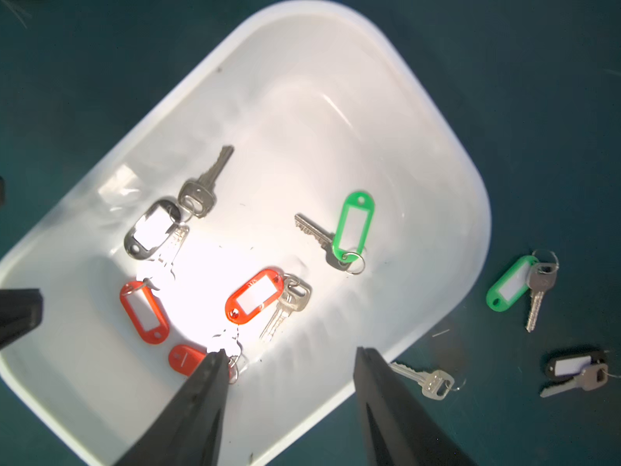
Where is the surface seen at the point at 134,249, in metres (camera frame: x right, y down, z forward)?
(-0.126, 0.011, 0.176)

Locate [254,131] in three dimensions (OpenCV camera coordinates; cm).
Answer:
(-3.9, -6.5, 17.4)

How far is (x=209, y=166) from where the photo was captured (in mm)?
172

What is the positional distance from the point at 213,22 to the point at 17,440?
0.34m

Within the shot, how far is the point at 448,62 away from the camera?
191mm

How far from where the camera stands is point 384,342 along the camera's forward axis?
0.500 ft

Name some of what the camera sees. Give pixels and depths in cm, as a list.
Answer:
- green-tagged key (511, 288): 22.0 cm
- keys (257, 296): 19.4 cm
- bare key (426, 379): 22.6 cm
- black-tagged key (576, 368): 23.9 cm
- solid red tag (184, 359): 19.4 cm

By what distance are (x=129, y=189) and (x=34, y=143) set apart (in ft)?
0.34

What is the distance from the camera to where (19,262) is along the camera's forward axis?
0.372ft

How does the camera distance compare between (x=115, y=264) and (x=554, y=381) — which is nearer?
(x=115, y=264)

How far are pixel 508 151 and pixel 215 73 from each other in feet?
0.69

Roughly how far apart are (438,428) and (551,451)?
0.934ft

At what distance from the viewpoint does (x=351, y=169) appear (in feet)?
0.61

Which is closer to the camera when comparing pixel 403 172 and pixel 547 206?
pixel 403 172

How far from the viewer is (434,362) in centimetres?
22.5

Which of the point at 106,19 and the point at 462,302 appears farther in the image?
the point at 462,302

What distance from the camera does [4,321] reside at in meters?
0.08

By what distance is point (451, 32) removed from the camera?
0.19 m
